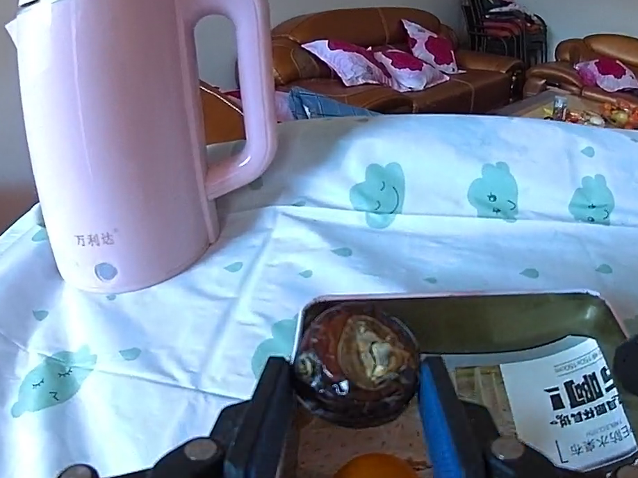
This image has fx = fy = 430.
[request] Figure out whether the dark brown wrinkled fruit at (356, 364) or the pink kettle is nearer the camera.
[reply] the dark brown wrinkled fruit
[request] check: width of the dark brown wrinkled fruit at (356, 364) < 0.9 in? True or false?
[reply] false
